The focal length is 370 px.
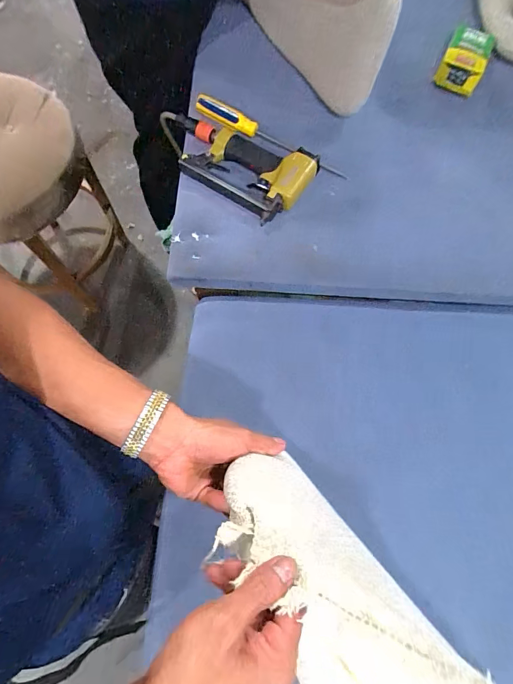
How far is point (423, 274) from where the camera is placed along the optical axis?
1.865 ft

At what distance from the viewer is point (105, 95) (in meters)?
1.793

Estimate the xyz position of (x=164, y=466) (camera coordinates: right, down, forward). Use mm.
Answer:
(-83, 112, 336)

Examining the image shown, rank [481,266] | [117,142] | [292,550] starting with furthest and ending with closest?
[117,142] → [481,266] → [292,550]

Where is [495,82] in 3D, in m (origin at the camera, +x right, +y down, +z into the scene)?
(0.428, -0.465, 0.670)

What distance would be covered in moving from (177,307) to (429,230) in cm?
98.6

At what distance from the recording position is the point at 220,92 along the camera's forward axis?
31.48 inches

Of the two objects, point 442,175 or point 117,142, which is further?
point 117,142

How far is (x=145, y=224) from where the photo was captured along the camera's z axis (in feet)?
5.182

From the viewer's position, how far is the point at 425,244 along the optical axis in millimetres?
580

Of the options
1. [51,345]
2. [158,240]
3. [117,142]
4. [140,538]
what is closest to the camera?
[51,345]

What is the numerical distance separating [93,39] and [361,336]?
0.877m

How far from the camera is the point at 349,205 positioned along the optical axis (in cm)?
61.2

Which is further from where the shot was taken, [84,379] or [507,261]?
[507,261]

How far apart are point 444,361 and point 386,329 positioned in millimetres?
102

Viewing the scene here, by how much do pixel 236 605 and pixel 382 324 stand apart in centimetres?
46.3

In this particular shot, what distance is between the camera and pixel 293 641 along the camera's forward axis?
239 mm

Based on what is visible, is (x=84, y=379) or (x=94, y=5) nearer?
(x=84, y=379)

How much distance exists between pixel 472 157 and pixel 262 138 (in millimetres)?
362

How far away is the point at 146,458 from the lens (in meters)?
0.335

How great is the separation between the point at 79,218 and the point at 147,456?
56.77 inches

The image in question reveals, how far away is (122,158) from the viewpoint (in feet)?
5.379

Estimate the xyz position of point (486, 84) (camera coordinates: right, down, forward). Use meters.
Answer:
(0.409, -0.457, 0.663)
